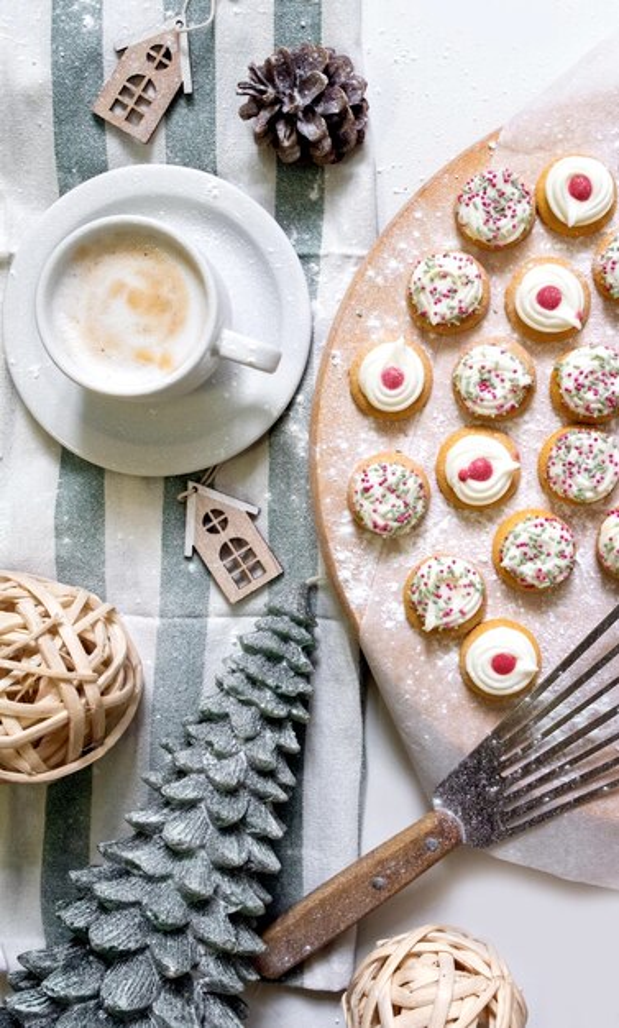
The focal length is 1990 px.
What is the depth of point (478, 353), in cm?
91.1
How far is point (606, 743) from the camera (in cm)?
90.3
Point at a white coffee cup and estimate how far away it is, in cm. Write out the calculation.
Position in the image: (137, 311)
Edge pixels: (41, 271), (275, 370)
Span in pixels = √((275 − 41)² + (370 − 271)²) = 254 px
True span ≈ 11.6 cm
Depth = focal length × true span ÷ span in pixels = 1990 × 11.6 ÷ 254 = 90.9 cm
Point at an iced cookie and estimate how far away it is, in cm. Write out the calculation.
Position in the image: (478, 468)
Edge pixels: (437, 475), (519, 462)
Span in pixels = √((519 − 437)² + (475 − 462)²) = 83 px
True span ≈ 3.8 cm
Depth = focal length × true span ÷ span in pixels = 1990 × 3.8 ÷ 83 = 91.1 cm
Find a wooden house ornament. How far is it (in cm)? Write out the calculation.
Position in the image: (229, 542)
Edge pixels: (191, 481), (258, 588)
Span in pixels = √((258 − 191)² + (588 − 481)²) = 126 px
True span ≈ 6.0 cm
Depth = focal length × true span ÷ span in pixels = 1990 × 6.0 ÷ 126 = 94.8 cm
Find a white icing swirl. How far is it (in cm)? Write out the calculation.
Position in the image: (491, 380)
Edge pixels: (457, 363), (524, 398)
Span in pixels = √((524 − 457)² + (398 − 363)²) = 76 px
True span ≈ 3.5 cm
Depth = focal length × true span ÷ span in pixels = 1990 × 3.5 ÷ 76 = 91.6 cm
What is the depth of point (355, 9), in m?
0.941
